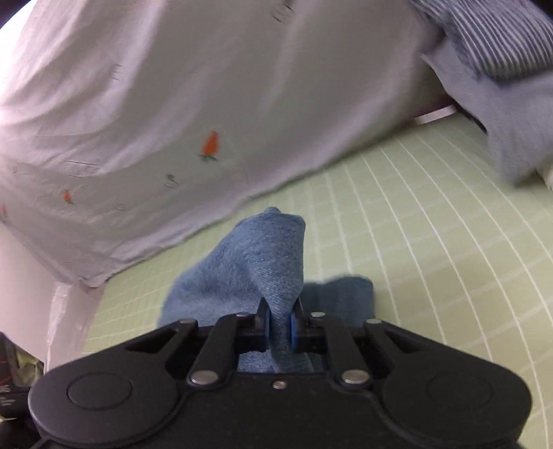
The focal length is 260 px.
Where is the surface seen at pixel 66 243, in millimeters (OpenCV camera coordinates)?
(-760, 18, 674)

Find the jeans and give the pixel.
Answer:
(256, 263)

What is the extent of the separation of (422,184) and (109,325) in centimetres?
72.5

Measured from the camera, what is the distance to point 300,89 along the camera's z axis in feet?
1.168

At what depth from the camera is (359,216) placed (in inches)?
13.16

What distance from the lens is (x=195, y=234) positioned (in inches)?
22.21

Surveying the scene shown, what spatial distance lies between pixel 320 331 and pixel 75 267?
107.3 cm

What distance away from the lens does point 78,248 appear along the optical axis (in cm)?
68.8

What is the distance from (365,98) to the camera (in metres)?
0.363

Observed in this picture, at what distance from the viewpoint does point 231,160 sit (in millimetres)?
459

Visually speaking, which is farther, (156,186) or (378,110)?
(156,186)

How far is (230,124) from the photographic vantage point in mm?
401

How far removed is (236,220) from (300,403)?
1.552 feet

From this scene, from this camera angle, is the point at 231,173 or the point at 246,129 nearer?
the point at 246,129

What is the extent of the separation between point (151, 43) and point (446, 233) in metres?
0.479

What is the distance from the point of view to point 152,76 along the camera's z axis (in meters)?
0.313

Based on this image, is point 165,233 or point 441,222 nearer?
point 441,222

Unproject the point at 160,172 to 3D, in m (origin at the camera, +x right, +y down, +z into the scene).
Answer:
(-0.247, -0.134, 0.472)
